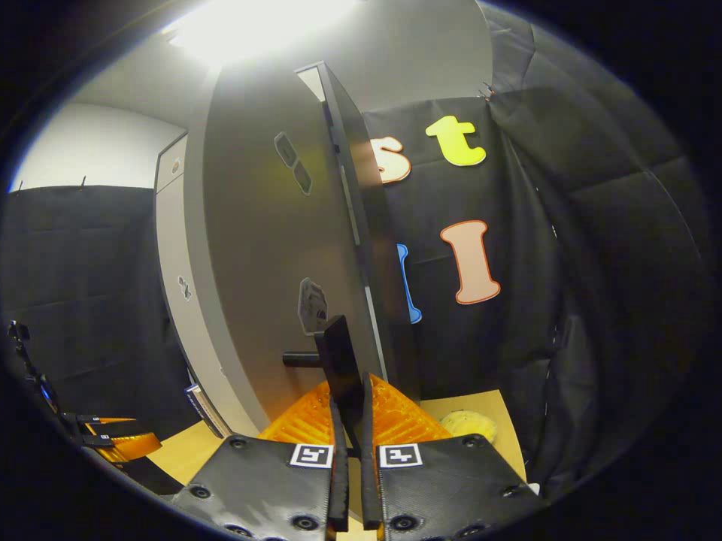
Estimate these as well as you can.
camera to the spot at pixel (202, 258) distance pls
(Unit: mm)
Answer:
89 mm.
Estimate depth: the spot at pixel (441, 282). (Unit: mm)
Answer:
782 mm.
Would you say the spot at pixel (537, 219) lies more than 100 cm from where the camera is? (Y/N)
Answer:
N.
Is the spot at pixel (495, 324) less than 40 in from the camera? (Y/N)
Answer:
Y.
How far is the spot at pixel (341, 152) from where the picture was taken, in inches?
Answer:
11.3 in.
